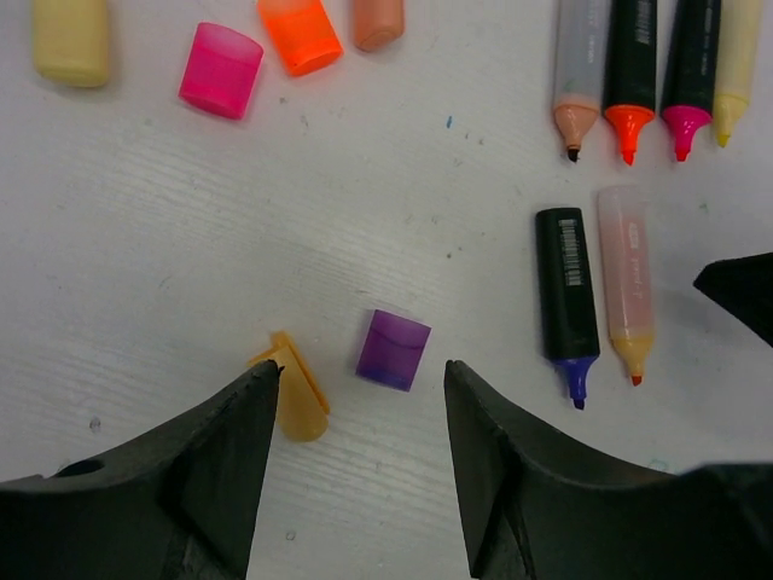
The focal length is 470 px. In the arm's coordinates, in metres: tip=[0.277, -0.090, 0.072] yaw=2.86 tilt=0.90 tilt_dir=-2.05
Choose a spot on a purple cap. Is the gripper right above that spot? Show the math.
Purple cap: pixel (395, 341)
Going straight down, the gripper lands at: (340, 353)
Offset right in the picture: about 0.022 m
Offset up in the picture: about 0.005 m
Picture right, in the arm's axes = (cos(yaw), sin(yaw)) = (cos(2.86), sin(2.86)) = (-0.961, 0.278)
Picture up, in the arm's axes = (-sin(yaw), cos(yaw)) = (-0.278, -0.961)
Move = offset right * picture right + offset up * picture up = 0.022 * (-0.961, 0.278) + 0.005 * (-0.278, -0.961) = (-0.023, 0.001) m
New position = tip + move = (0.277, -0.090) + (-0.023, 0.001) = (0.254, -0.089) m
Distance to move = sqrt((-0.023)^2 + 0.001^2) = 0.023 m
Lined up (within 0.02 m)? 0.023 >= 0.02, so no
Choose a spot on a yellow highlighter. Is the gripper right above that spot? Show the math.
Yellow highlighter: pixel (731, 75)
Going straight down, the gripper lands at: (340, 353)
Offset right in the picture: about 0.211 m
Offset up in the picture: about 0.148 m
Picture right, in the arm's axes = (cos(yaw), sin(yaw)) = (cos(2.86), sin(2.86)) = (-0.961, 0.278)
Picture up, in the arm's axes = (-sin(yaw), cos(yaw)) = (-0.278, -0.961)
Move = offset right * picture right + offset up * picture up = 0.211 * (-0.961, 0.278) + 0.148 * (-0.278, -0.961) = (-0.244, -0.084) m
New position = tip + move = (0.277, -0.090) + (-0.244, -0.084) = (0.033, -0.174) m
Distance to move = sqrt((-0.244)^2 + (-0.084)^2) = 0.258 m
Lined up (within 0.02 m)? 0.258 >= 0.02, so no
